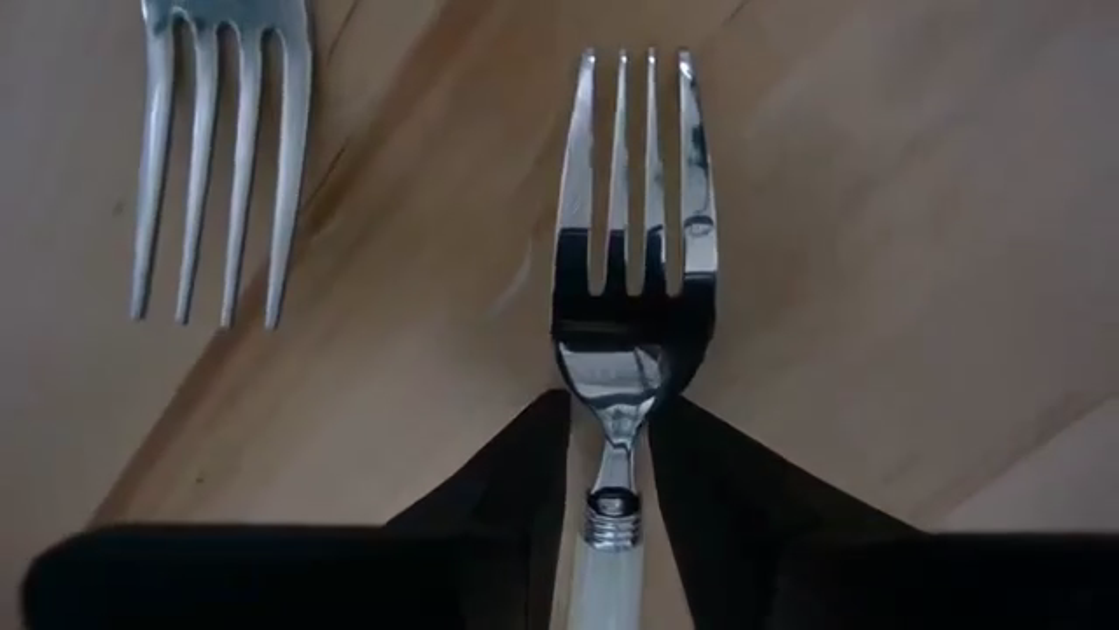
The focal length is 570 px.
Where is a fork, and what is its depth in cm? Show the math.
Position in the image: (632, 340)
Endpoints: (550, 336), (708, 342)
Size in the image = √((708 - 550)² + (342 - 336)²) = 158 px
Real size ≈ 2.5 cm
Depth = focal length × real size / size in the image = 570 × 2.5 / 158 = 9.0 cm
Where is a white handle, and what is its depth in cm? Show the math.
Position in the image: (607, 569)
Endpoints: (574, 584), (640, 589)
Size in the image = √((640 - 574)² + (589 - 584)²) = 66 px
Real size ≈ 1.2 cm
Depth = focal length × real size / size in the image = 570 × 1.2 / 66 = 10.4 cm
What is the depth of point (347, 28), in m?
0.079
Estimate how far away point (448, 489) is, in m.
0.066
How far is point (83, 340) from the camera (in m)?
0.097
